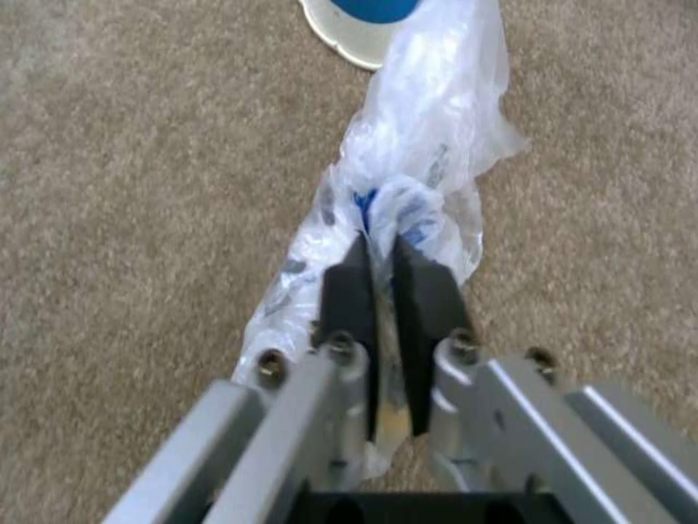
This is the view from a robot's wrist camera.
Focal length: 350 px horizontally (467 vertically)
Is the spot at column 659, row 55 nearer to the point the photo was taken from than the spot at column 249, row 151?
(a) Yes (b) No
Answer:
b
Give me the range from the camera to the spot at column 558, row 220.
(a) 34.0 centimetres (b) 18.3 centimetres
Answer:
b
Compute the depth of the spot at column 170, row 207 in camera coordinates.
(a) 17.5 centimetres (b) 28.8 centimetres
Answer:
a
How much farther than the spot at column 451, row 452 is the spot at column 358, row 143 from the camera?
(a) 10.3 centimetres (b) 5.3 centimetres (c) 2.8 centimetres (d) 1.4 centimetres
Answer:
b
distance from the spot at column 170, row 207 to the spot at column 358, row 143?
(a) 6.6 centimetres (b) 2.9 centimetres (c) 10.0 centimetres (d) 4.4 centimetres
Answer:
c
